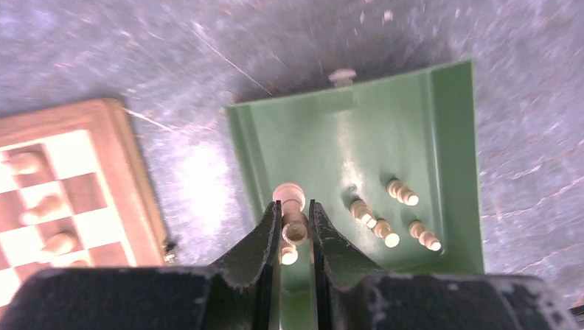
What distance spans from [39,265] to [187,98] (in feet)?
0.608

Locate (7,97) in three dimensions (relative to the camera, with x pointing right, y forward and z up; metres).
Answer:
(-0.231, 0.263, 0.055)

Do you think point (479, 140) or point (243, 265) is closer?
point (243, 265)

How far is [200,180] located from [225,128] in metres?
0.052

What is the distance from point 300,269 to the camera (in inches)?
12.34

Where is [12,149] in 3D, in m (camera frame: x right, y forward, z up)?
(-0.213, 0.247, 0.012)

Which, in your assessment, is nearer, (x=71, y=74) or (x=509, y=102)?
(x=71, y=74)

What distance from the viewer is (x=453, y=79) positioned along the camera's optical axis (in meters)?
0.255

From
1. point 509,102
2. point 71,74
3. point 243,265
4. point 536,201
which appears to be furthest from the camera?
point 536,201

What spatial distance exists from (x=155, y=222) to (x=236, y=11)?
0.634ft

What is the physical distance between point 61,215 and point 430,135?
0.328 metres

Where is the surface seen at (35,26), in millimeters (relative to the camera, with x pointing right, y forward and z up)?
(-202, 255, 109)

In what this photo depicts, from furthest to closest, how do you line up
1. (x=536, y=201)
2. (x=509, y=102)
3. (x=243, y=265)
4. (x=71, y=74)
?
1. (x=536, y=201)
2. (x=509, y=102)
3. (x=71, y=74)
4. (x=243, y=265)

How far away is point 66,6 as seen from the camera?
0.834 feet

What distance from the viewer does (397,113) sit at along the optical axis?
0.292m

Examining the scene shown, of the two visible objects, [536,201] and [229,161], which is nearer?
[229,161]

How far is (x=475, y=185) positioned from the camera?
0.831 feet

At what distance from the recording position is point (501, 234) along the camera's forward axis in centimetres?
32.8

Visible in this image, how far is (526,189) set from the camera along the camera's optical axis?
32.1 cm

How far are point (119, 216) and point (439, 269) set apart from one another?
0.985 ft

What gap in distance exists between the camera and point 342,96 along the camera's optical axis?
285 millimetres

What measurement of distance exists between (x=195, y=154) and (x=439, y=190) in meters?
0.235

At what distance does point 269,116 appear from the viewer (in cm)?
28.3
